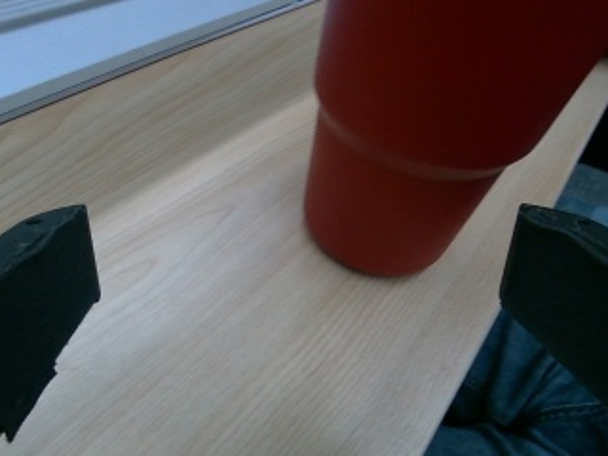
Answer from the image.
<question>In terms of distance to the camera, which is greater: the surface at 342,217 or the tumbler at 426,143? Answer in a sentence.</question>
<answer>In terms of distance to the camera, between the surface at 342,217 and the tumbler at 426,143 the larger belongs to the surface at 342,217.</answer>
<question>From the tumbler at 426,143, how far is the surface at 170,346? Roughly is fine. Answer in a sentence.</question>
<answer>The 3D distance between the tumbler at 426,143 and the surface at 170,346 comes to 11 cm.</answer>
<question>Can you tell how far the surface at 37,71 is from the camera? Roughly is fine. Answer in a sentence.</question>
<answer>Looking through the camera, the surface at 37,71 is about 23 cm away.</answer>
